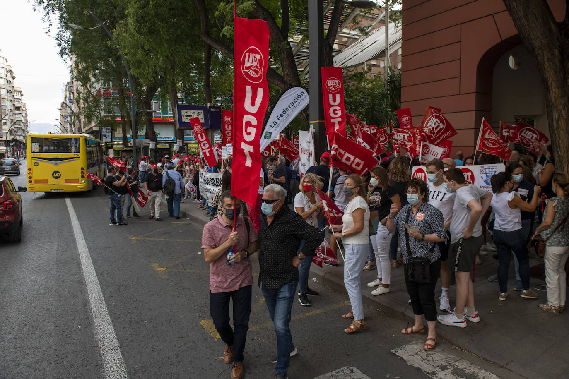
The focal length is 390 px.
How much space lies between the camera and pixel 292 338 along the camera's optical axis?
4566mm

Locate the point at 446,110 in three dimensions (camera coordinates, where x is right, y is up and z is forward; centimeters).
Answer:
(468, 228, 1127)

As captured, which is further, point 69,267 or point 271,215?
point 69,267

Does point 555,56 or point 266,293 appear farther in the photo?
point 555,56

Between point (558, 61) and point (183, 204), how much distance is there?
1251 cm

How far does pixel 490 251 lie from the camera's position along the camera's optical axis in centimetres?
757

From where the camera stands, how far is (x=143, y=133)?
6206cm

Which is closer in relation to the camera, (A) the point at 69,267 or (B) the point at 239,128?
(B) the point at 239,128

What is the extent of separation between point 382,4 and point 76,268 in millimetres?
15051

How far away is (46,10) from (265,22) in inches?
1122

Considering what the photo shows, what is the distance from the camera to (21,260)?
7.87 m

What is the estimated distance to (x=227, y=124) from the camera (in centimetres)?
1271

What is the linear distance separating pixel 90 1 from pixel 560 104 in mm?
26539

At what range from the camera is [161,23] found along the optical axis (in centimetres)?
1413

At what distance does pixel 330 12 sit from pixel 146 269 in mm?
13723

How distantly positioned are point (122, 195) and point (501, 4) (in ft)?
38.7

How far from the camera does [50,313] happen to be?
530cm

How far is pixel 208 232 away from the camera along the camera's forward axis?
3.59 metres

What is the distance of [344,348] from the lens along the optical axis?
4270 mm

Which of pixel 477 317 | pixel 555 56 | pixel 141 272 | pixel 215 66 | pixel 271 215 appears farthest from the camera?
pixel 215 66

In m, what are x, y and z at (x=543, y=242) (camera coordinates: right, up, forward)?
(3.83, -0.78, 5.76)

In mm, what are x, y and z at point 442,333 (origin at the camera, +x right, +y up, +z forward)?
(1800, -1640, 4426)

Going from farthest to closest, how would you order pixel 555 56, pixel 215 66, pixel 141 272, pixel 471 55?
pixel 215 66
pixel 471 55
pixel 141 272
pixel 555 56
